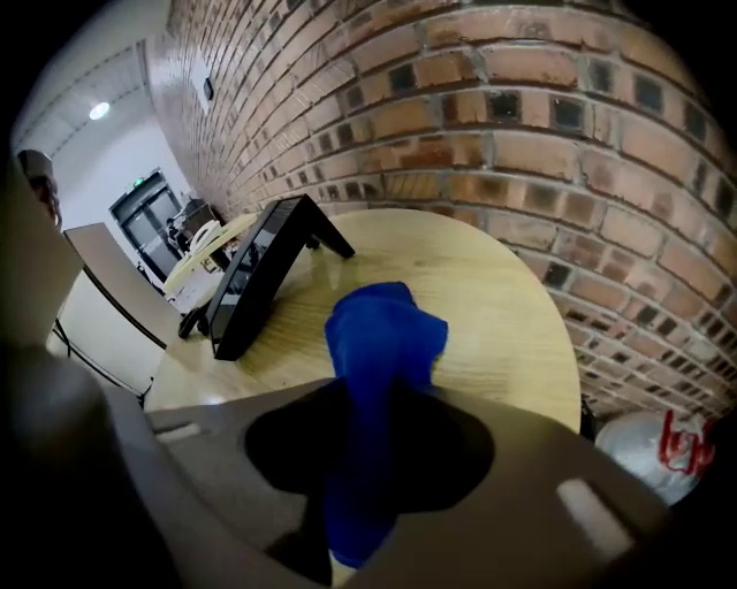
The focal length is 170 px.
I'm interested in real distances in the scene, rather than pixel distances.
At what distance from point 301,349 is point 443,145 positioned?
33.0cm

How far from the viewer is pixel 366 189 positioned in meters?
0.35

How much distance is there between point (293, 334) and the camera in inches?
6.55

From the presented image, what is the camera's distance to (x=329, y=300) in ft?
0.62

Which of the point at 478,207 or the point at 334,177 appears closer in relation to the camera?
the point at 478,207

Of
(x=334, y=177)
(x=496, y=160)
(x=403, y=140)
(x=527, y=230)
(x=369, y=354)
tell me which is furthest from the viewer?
(x=334, y=177)

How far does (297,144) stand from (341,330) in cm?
51.8

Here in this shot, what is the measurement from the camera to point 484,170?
0.20 metres

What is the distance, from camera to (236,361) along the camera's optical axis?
15.8 cm

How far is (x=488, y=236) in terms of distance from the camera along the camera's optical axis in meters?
0.20

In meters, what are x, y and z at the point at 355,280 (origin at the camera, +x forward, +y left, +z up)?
(0.202, 0.018, 0.016)

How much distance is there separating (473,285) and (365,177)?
0.32 metres

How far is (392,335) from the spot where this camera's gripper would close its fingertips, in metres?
0.03

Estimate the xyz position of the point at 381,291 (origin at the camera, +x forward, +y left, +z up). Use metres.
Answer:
(0.138, -0.009, 0.002)

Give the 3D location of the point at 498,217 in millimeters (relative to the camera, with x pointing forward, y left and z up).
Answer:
(229, -203, 122)

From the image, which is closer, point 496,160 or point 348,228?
point 496,160

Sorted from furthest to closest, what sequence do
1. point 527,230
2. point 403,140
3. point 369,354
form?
point 403,140
point 527,230
point 369,354

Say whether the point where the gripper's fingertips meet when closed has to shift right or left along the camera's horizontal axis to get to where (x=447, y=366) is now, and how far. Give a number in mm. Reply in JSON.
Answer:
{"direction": "right", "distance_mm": 60}

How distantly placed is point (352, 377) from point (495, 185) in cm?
30.4

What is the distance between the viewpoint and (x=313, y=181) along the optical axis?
1.412 feet

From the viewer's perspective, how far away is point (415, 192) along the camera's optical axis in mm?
293

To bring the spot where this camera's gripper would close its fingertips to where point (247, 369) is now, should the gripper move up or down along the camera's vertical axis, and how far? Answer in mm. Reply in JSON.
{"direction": "down", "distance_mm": 25}

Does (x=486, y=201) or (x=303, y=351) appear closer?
(x=303, y=351)

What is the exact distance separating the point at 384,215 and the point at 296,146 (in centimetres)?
34.0

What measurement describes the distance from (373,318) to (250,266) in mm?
141

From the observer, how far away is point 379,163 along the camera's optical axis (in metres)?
0.29

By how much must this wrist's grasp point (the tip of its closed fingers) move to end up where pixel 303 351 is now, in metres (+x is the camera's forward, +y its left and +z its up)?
(0.042, 0.055, 0.000)
